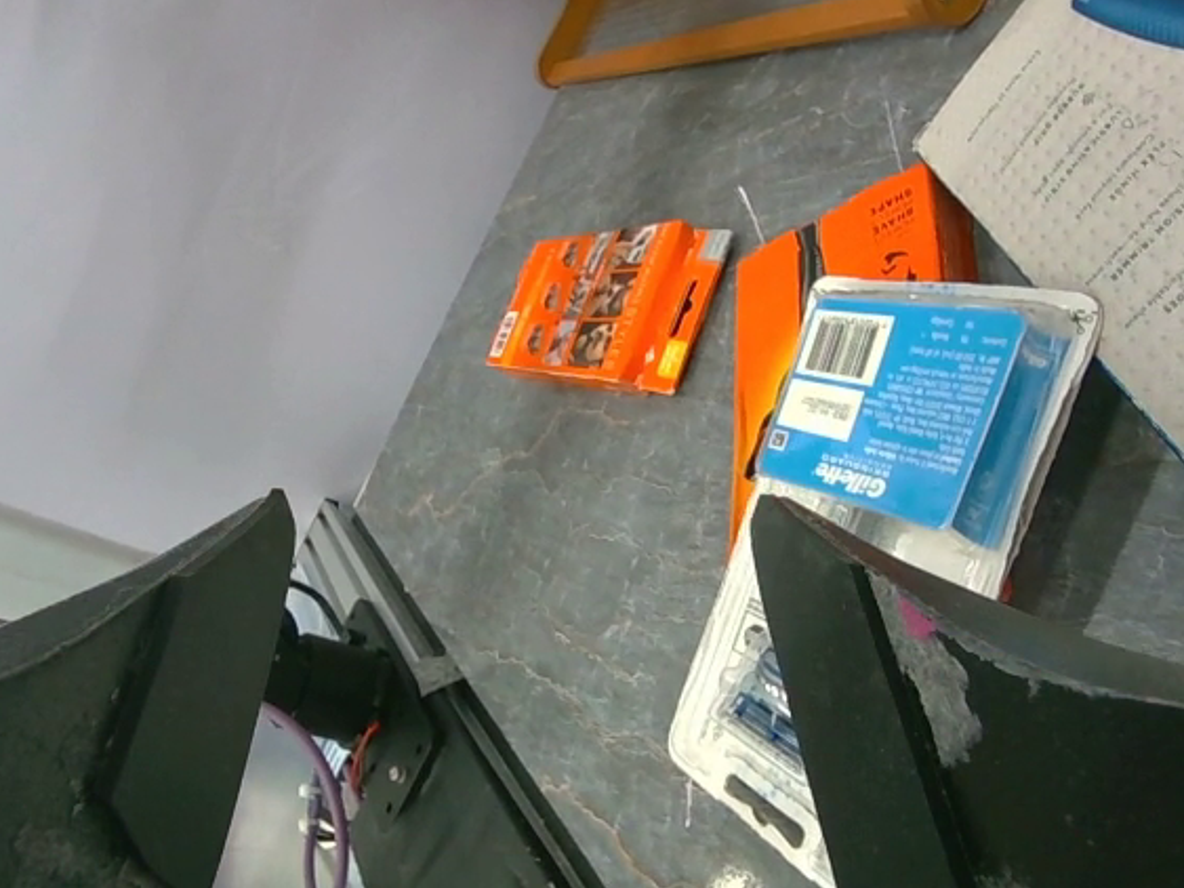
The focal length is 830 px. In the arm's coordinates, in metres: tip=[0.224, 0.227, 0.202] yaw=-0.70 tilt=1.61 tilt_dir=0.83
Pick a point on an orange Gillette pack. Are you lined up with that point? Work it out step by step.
Orange Gillette pack: at (608, 306)
Going straight down, the gripper lands at: (1041, 752)
Error right in the picture ≈ -0.120 m
Error up in the picture ≈ 0.287 m
Picture right, in the arm's axes = (cos(yaw), sin(yaw)) = (cos(-0.70), sin(-0.70)) = (0.765, -0.644)
Picture up, in the arm's axes = (-sin(yaw), cos(yaw)) = (0.644, 0.765)
Move = error right × picture right + error up × picture up = -0.120 × (0.765, -0.644) + 0.287 × (0.644, 0.765) = (0.093, 0.297) m
Target = tip + move = (0.224, 0.227) + (0.093, 0.297) = (0.317, 0.524) m
Length of the move = √(0.093² + 0.297²) = 0.311 m
Lined up (within 0.02 m)? 0.311 ≥ 0.02, so no
